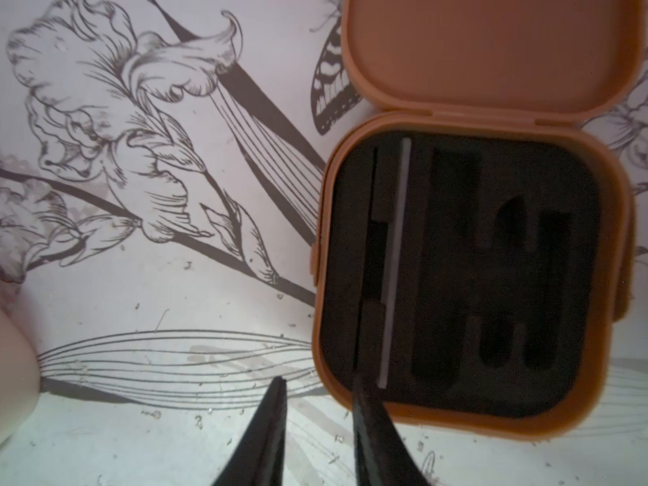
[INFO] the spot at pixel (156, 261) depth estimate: 0.125 m
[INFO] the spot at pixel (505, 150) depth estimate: 0.104 m
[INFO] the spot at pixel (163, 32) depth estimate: 0.120 m
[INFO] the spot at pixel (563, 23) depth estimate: 0.106 m
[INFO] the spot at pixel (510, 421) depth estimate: 0.108 m
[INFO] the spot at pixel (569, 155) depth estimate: 0.104 m
